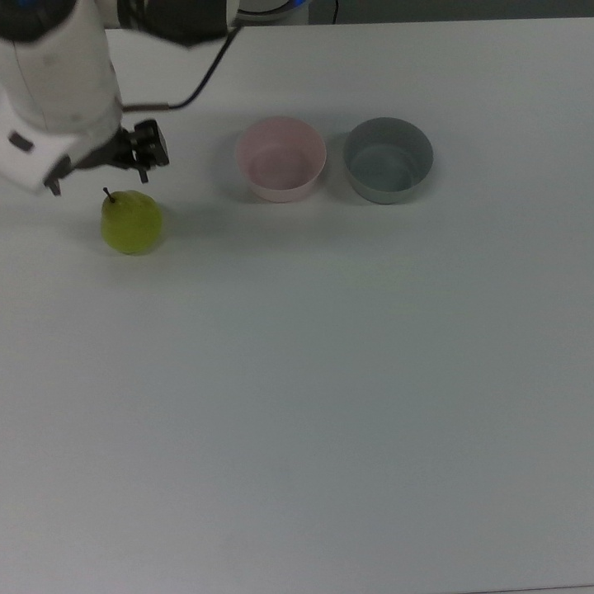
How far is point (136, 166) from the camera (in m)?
0.773
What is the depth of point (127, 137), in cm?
72.8
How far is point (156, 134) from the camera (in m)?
0.741
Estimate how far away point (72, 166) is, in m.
0.687
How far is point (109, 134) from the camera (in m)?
0.644
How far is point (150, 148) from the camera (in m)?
0.733
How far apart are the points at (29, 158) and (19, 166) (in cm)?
1.0
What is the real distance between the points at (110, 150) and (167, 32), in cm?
15.1
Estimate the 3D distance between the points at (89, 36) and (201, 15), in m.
0.090
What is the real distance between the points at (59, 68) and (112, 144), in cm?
17.3
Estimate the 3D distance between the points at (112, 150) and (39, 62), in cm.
19.0
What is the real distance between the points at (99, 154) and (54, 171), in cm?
6.8
